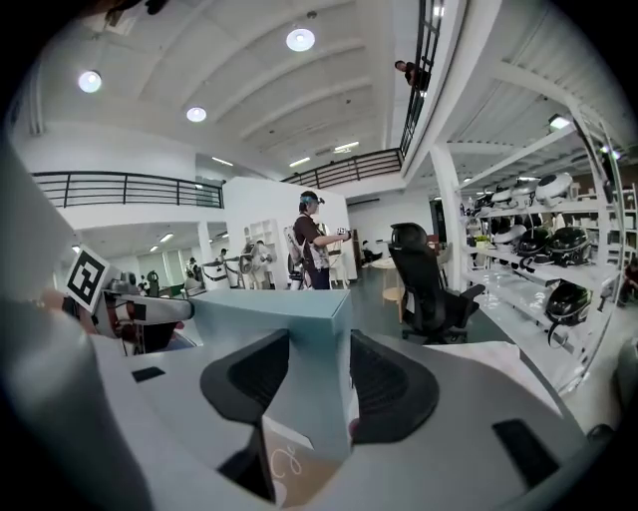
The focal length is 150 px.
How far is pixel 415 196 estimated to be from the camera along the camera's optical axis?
4707 mm

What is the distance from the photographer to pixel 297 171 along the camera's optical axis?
7.924 meters

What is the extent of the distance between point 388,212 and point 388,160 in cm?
178.3

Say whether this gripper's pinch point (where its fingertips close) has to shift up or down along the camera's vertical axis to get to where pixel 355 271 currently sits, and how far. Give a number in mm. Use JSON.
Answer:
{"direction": "down", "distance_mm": 292}

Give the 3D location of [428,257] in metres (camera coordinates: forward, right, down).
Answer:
(0.739, 0.605, 0.004)

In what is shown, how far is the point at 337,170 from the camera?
15.450 feet

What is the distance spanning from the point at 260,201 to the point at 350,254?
2785mm

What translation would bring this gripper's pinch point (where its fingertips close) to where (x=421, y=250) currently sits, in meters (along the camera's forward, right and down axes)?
(0.666, 0.588, -0.095)

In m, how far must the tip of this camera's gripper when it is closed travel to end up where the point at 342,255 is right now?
3.127

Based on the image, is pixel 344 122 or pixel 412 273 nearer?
pixel 412 273

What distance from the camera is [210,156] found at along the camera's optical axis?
13.648 ft

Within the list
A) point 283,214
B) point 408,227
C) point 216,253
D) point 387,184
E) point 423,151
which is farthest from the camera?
point 216,253

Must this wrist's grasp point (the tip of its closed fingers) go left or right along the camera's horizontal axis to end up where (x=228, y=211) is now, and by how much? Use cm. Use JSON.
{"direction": "left", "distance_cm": 293.0}

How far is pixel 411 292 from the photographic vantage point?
1001 mm

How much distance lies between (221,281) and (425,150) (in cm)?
532.9

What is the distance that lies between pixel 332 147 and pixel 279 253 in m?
6.411

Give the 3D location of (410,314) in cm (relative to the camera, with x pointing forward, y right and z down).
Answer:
(103.1, 70.1, 44.9)

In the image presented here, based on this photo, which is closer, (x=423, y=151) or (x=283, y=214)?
(x=423, y=151)

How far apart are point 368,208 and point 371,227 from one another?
0.711 m

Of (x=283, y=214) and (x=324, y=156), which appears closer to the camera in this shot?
(x=283, y=214)

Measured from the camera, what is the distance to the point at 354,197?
15.360 ft

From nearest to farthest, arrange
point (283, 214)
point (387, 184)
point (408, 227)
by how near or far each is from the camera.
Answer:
point (408, 227), point (283, 214), point (387, 184)

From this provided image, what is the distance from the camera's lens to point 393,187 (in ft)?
13.510

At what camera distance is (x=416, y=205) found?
4.745m

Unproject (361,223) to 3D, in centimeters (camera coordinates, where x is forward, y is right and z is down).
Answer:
(540.8, 152.9, -126.8)

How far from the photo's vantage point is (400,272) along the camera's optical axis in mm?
1142

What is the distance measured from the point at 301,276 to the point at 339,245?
6.393ft
